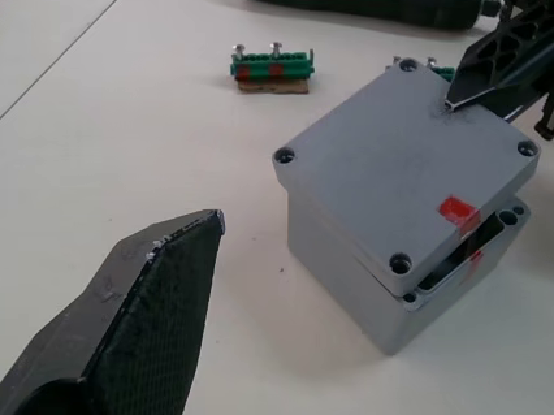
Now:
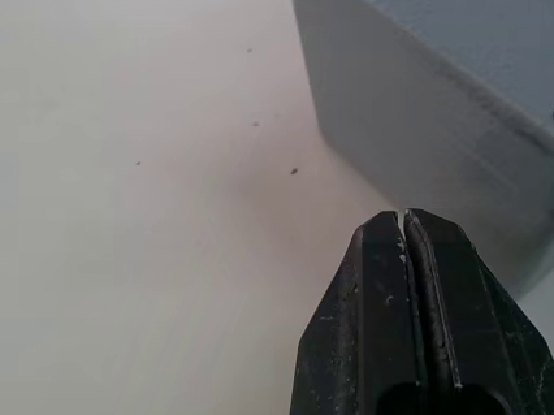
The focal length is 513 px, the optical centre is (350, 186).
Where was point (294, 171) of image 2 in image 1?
[281, 270]
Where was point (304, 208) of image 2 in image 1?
[289, 295]
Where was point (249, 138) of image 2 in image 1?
[249, 249]
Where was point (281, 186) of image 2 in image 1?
[273, 281]
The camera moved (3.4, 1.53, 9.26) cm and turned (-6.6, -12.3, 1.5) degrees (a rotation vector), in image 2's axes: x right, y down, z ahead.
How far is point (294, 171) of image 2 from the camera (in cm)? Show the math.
Match in image 1: (281, 270)
Lens distortion: small
Corrected for the turn = (281, 270) rotated by (6.6, 12.3, -1.5) degrees = (393, 210)
Disparity in x = 393 - 294 = 99 px
Pixels from centre = 393 - 350 = 43 px
Depth = (focal length * move right - pixels from centre * move ahead) / disparity = (513 * 3.4 - 43 * 9.26) / 99 = (1744.2 - 398.18) / 99 = 1346.02 / 99 = 13.6 cm
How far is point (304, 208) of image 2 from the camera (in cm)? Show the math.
Match in image 1: (289, 295)
Lens distortion: small
Corrected for the turn = (289, 295) rotated by (6.6, 12.3, -1.5) degrees = (402, 234)
Disparity in x = 402 - 304 = 98 px
Pixels from centre = 402 - 350 = 52 px
Depth = (focal length * move right - pixels from centre * move ahead) / disparity = (513 * 3.4 - 52 * 9.26) / 98 = (1744.2 - 481.52) / 98 = 1262.68 / 98 = 12.9 cm
